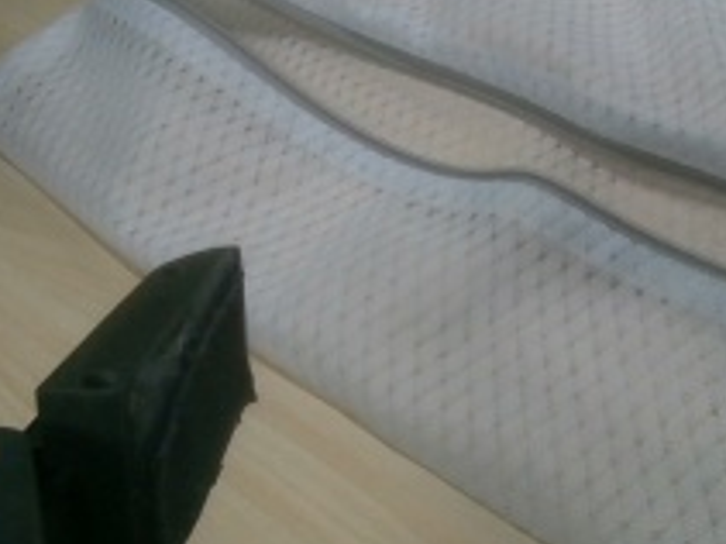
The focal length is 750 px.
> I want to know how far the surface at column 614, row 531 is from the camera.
about 16 centimetres
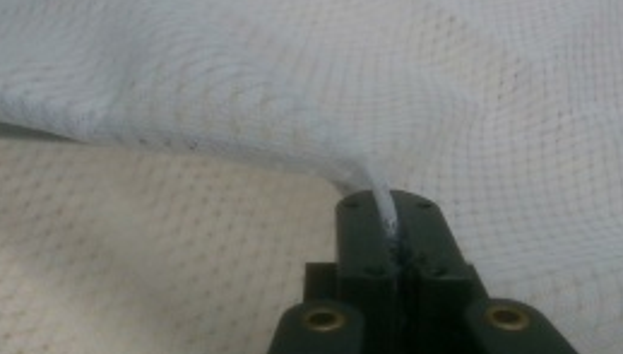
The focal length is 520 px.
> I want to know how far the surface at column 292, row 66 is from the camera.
about 23 centimetres
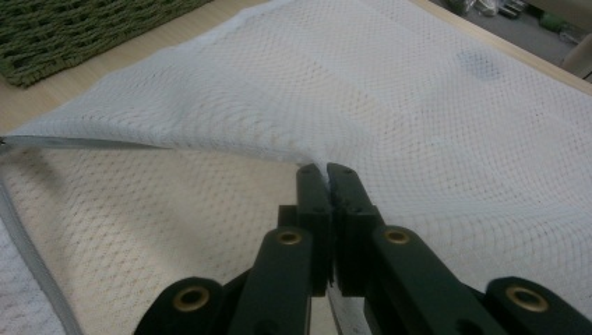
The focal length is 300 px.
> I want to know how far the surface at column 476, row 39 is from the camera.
about 34 centimetres
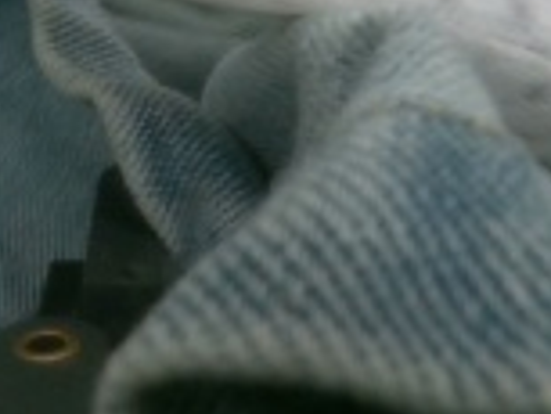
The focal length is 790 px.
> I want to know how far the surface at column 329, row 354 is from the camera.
about 6 centimetres
